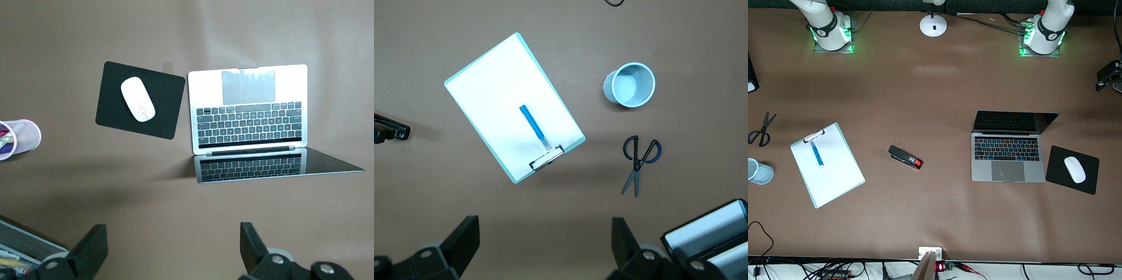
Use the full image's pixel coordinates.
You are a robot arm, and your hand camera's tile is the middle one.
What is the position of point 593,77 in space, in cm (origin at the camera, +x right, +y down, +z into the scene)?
(7.6, -15.6, 55.1)

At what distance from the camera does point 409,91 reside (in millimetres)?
553

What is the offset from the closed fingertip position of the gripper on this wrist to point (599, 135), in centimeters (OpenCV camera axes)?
(10.5, -7.5, 40.9)

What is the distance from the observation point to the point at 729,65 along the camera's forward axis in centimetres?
54.8

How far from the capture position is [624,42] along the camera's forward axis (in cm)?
53.9

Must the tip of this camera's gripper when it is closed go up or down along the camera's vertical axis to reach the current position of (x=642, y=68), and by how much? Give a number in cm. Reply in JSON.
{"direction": "up", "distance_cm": 20.9}

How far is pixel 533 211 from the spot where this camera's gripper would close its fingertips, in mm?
464

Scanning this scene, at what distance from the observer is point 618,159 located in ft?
1.91

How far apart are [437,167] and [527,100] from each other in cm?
29.4

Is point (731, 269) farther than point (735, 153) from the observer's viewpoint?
No

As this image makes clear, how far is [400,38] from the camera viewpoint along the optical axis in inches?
21.04

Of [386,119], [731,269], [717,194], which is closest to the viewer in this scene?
[731,269]

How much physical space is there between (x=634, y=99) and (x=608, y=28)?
18.3 centimetres

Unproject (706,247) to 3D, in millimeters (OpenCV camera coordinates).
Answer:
(384, 284, 595)

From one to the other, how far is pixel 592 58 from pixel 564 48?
0.07m

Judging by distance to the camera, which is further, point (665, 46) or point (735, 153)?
point (735, 153)

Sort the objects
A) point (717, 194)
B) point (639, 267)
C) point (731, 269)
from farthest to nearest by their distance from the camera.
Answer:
point (717, 194), point (731, 269), point (639, 267)

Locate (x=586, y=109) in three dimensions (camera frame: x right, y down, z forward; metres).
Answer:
(0.060, -0.077, 0.563)

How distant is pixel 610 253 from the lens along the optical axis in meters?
0.62

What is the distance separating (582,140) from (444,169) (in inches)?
14.31

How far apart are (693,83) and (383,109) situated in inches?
30.47

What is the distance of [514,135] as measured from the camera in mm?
570

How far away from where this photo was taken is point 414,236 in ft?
2.01

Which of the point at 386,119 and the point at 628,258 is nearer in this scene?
the point at 628,258

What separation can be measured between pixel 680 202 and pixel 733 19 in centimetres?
46.8

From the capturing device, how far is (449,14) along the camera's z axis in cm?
52.7

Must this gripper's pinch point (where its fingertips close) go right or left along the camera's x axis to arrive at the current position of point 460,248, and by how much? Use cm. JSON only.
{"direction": "left", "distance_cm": 4.5}
